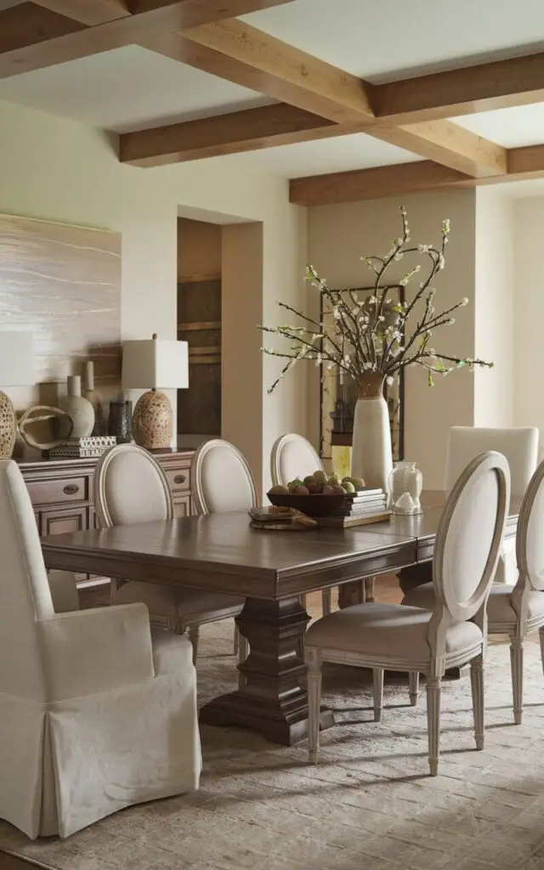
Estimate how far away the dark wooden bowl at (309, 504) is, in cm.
384.4
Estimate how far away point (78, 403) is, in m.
5.855
